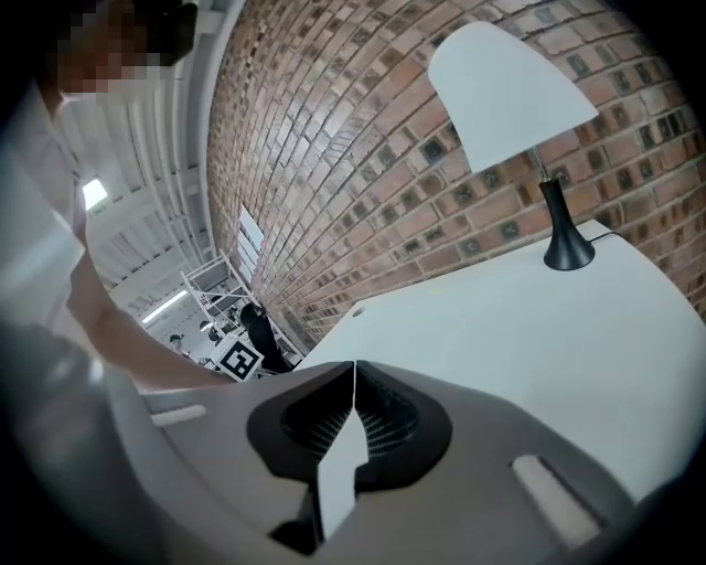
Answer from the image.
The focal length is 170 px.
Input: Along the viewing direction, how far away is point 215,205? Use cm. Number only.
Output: 135
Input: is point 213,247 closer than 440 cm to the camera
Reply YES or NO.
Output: YES
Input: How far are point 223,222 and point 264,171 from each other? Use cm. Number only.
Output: 120
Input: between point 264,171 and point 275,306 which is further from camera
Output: point 275,306
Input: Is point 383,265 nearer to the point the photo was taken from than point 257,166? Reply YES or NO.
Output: YES
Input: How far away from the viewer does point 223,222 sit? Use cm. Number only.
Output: 141
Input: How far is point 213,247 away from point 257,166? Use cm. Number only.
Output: 272
